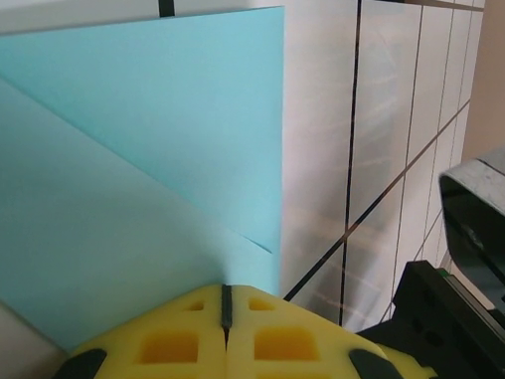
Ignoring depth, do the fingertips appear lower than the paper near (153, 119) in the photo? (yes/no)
yes
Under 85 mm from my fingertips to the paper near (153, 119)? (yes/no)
yes
